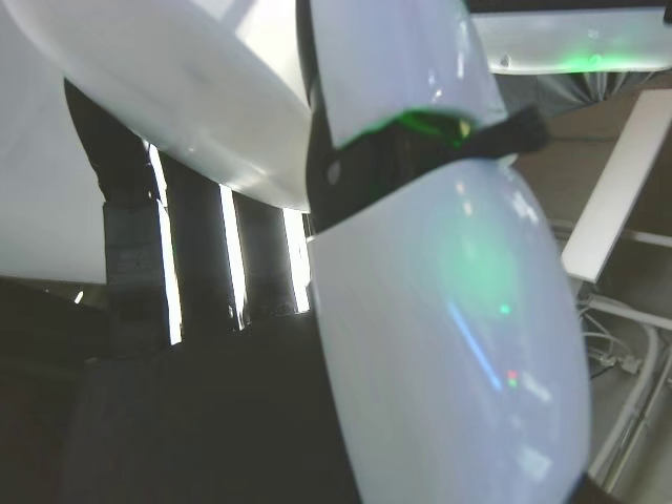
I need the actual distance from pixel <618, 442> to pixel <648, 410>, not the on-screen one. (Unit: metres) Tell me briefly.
Just about 0.19 meters.
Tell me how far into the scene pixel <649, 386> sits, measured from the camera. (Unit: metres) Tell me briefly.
Roughly 1.34 meters from the viewpoint.
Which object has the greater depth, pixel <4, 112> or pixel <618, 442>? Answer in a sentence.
Pixel <618, 442> is the farther one.
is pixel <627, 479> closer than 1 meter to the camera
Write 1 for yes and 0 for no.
0
